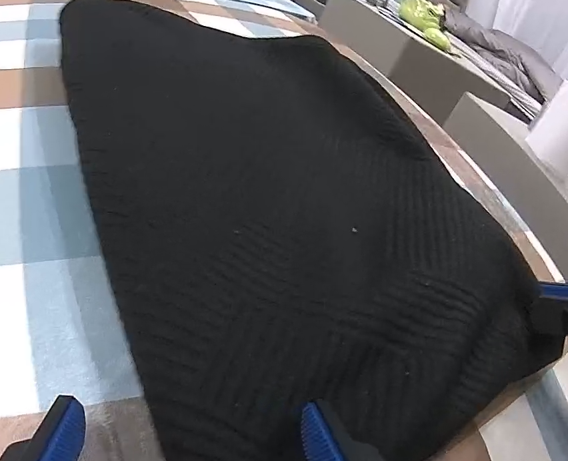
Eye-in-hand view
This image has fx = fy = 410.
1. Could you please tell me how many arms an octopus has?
An octopus has eight arms.
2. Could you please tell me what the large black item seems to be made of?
It seems to be made of ribbed, knitted fabric.
3. Distance between the black knitted garment at (271, 225) and point (525, 219) please
In centimetres, please.
48.0
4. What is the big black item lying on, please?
A checked surface
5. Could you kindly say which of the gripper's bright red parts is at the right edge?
None; those parts are blue.
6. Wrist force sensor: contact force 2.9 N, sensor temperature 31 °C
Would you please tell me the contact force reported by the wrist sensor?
The wrist sensor reports a contact force of 2.9 N.
7. Looking at this photo, what's the depth of point (195, 250) (centimetres)?
18.5
8. Compute the depth of the black knitted garment at (271, 225) in camera coordinates. In centimetres, please.
21.3
